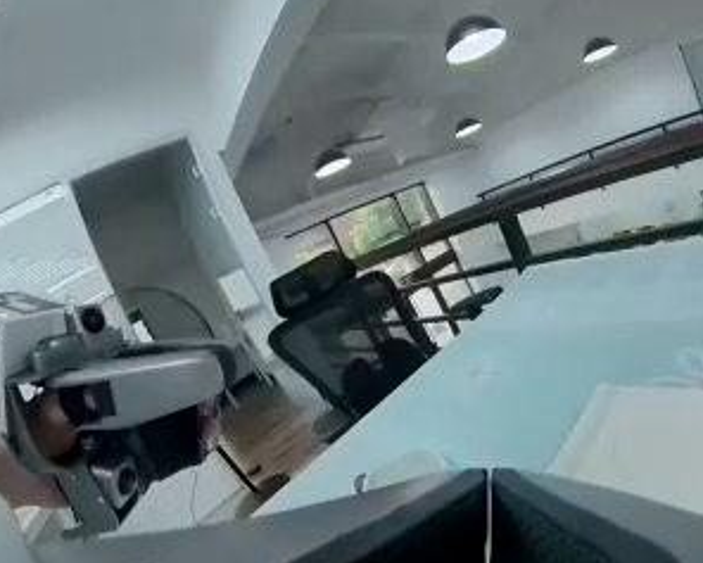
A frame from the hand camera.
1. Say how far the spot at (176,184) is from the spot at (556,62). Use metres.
5.68m
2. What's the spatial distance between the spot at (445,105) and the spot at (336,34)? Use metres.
2.96m
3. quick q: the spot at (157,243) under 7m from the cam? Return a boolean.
true
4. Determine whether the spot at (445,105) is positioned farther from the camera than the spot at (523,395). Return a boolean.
true
